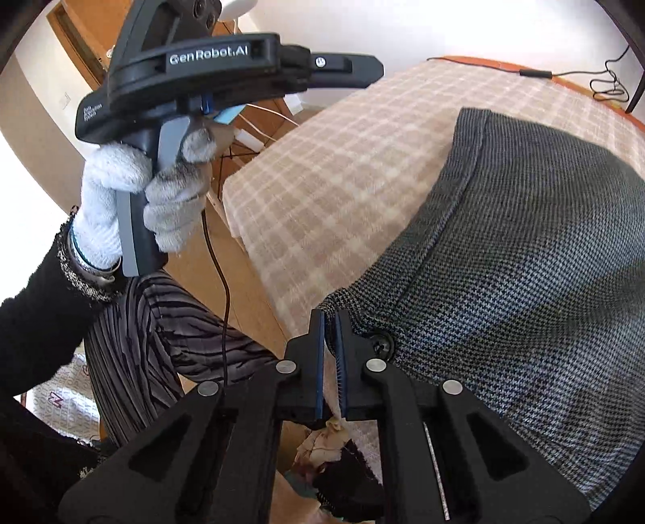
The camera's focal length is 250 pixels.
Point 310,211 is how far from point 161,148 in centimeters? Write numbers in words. fifteen centimetres
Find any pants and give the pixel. 524,250
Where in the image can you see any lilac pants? lilac pants not visible
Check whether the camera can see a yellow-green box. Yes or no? no
